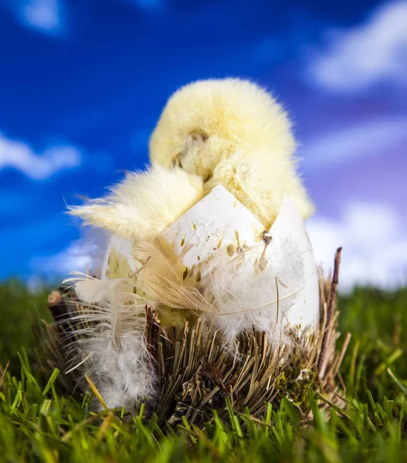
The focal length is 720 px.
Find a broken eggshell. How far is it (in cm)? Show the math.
Location: (243, 257)
Endpoints: (112, 237), (317, 283)
Apparent size = √((317 − 112)² + (283 − 237)²) = 210 px
True size ≈ 5.1 cm
Depth = focal length × true size ÷ apparent size = 720 × 5.1 ÷ 210 = 17.5 cm
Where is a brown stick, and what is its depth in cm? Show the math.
Location: (330, 309)
Endpoints: (320, 376), (340, 248)
Apparent size = √((340 − 320)² + (376 − 248)²) = 130 px
True size ≈ 3.6 cm
Depth = focal length × true size ÷ apparent size = 720 × 3.6 ÷ 130 = 19.9 cm
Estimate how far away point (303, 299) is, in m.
0.183
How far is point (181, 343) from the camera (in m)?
0.171
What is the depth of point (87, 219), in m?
0.175
